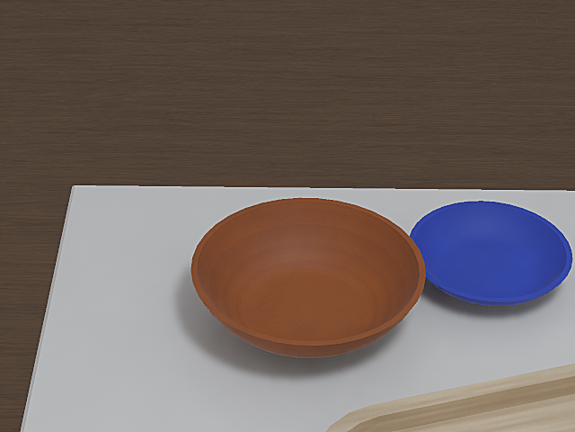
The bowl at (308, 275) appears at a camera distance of 0.69m.
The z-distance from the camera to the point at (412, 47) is 2.15m.
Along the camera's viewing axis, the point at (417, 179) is 1.86m out.
